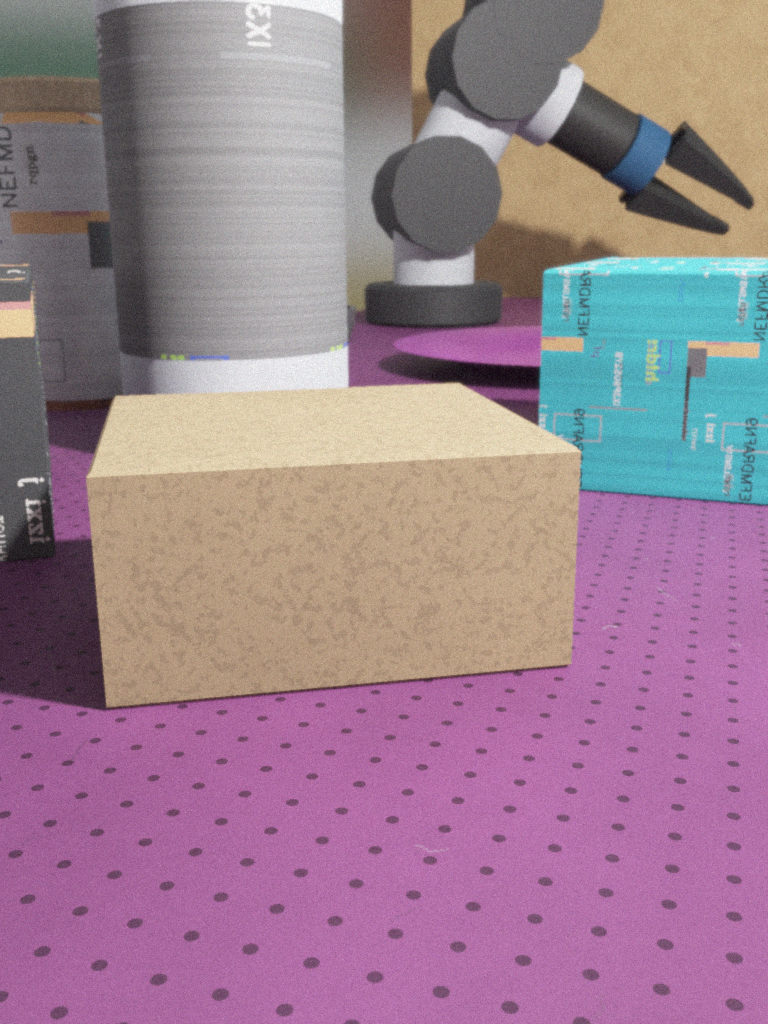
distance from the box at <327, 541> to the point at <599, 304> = 7 in
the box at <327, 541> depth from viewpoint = 7 in
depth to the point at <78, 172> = 18 in
